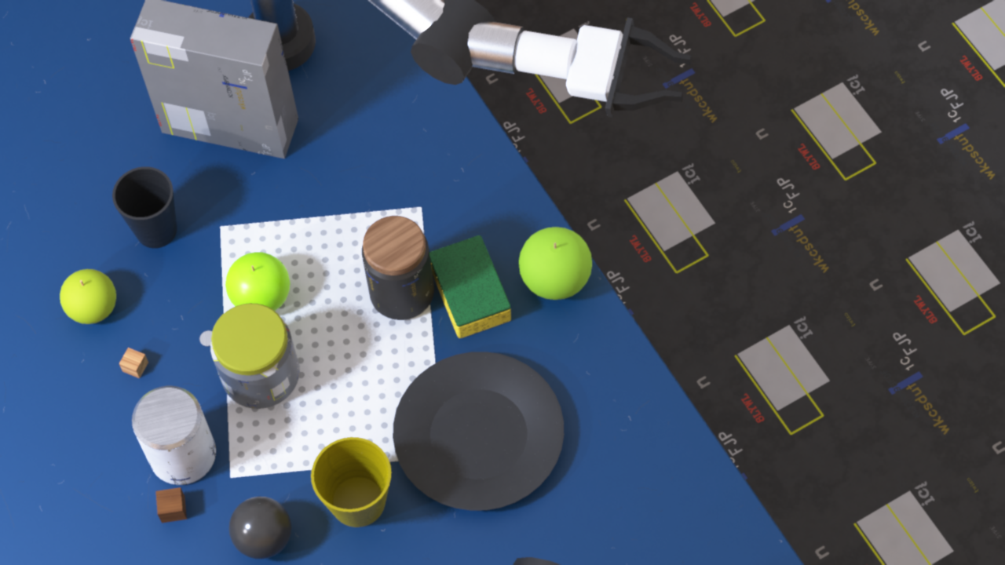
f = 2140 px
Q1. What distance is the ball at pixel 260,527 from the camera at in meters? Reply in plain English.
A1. Measured from the camera, the ball at pixel 260,527 is 2.26 metres away.

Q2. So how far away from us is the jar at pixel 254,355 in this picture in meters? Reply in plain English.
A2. From the look of it, the jar at pixel 254,355 is 2.31 metres from the camera.

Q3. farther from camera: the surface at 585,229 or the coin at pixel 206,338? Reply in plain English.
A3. Of the two, the surface at 585,229 and the coin at pixel 206,338, the farther is the surface at 585,229.

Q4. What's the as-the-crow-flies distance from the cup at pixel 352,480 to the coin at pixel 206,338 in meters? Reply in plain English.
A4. The coin at pixel 206,338 lies at a distance from the cup at pixel 352,480 of about 0.25 metres.

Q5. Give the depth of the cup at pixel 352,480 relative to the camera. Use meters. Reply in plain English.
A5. The cup at pixel 352,480 appears at a camera distance of 2.35 metres.

